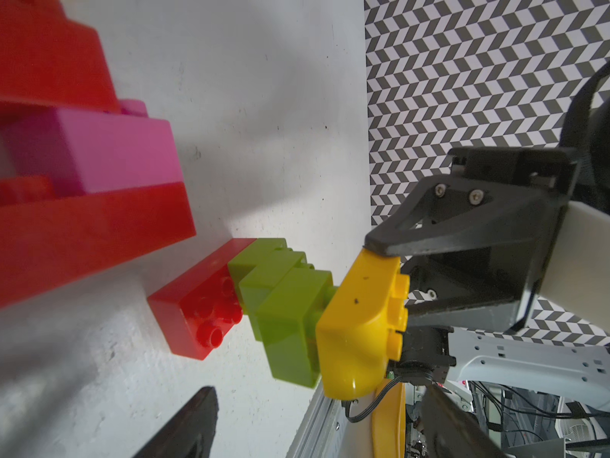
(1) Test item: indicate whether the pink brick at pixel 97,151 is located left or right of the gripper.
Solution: left
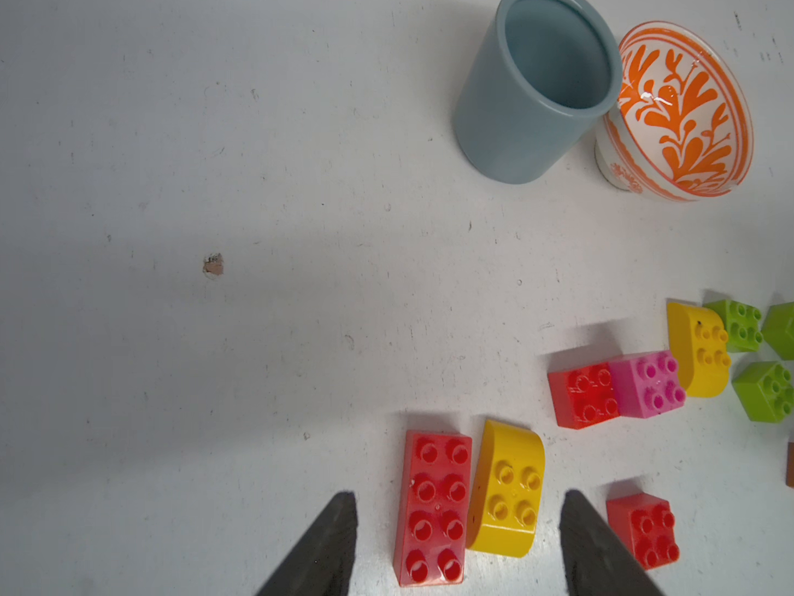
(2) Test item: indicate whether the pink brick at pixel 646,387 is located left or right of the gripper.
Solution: right
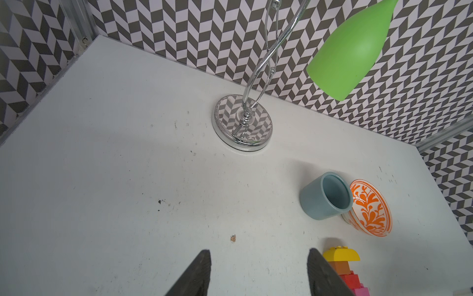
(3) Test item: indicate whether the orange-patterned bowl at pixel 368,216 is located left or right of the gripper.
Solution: right
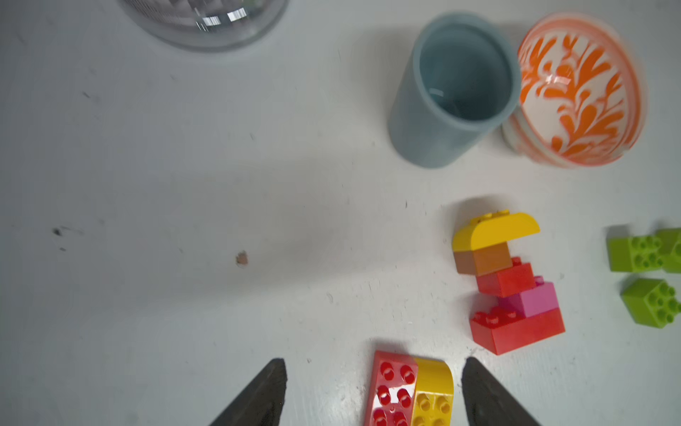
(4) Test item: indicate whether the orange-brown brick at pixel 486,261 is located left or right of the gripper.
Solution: right
